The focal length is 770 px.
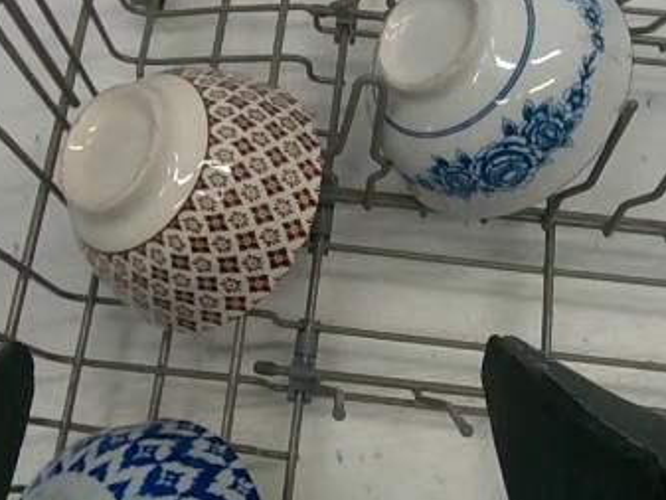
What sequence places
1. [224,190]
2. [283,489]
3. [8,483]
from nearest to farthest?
[8,483]
[224,190]
[283,489]

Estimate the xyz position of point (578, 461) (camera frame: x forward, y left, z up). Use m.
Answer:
(0.103, -0.032, -0.028)

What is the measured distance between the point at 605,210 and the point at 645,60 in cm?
8.7

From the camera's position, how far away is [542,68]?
0.285 meters

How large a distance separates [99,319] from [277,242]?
133mm

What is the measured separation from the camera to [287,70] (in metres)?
0.403

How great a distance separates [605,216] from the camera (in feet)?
1.225

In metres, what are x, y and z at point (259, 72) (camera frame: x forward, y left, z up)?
(0.402, 0.039, 0.094)

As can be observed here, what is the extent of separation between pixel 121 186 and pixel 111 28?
17.6 centimetres

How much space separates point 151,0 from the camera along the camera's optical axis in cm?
40.0

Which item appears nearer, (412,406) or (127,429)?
(127,429)

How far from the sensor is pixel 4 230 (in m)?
0.391

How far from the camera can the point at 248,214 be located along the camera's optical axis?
0.916 feet

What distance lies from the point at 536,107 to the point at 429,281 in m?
0.117

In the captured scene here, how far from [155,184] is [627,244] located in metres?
0.231

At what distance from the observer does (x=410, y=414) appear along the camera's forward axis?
36.6cm

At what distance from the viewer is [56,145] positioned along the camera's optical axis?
329mm

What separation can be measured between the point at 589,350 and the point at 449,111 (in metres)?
0.141

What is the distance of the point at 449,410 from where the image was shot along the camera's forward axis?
0.360 meters

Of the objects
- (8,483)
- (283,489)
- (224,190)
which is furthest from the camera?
(283,489)

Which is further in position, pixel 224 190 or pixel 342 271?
pixel 342 271

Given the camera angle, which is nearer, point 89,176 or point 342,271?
point 89,176

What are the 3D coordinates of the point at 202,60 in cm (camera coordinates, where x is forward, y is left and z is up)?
(40.1, 6.9, 10.0)
